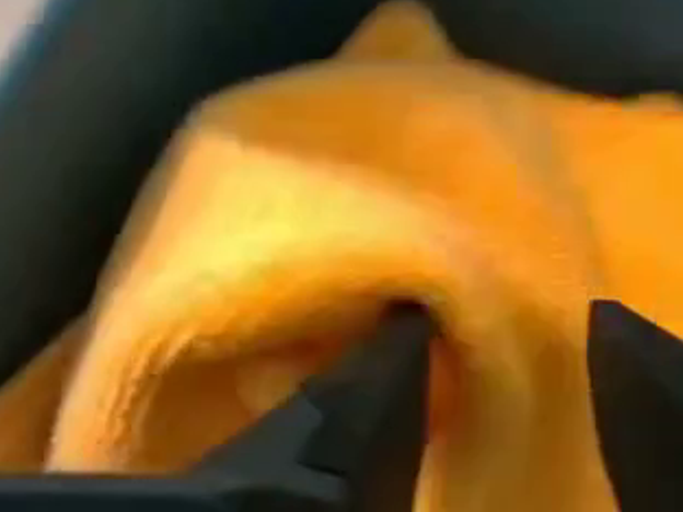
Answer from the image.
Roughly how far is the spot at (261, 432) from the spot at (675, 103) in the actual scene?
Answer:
17.8 centimetres
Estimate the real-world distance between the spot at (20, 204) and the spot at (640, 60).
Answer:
17.2 centimetres
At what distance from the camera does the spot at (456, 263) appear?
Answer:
9.5 centimetres
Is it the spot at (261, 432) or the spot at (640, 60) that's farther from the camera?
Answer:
the spot at (640, 60)
